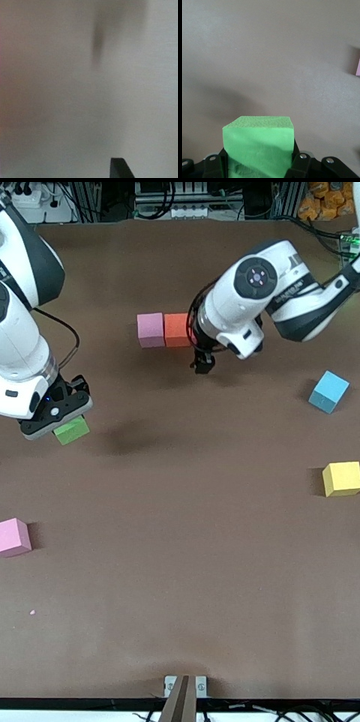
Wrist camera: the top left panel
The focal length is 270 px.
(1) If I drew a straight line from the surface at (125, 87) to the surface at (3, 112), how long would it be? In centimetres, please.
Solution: 12 cm
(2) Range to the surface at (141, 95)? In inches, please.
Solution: 9 in
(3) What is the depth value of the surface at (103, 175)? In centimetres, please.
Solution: 27 cm
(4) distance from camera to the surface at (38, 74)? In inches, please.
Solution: 9 in
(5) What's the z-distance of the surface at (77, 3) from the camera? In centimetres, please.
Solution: 20 cm
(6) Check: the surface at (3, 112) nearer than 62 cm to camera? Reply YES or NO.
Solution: YES
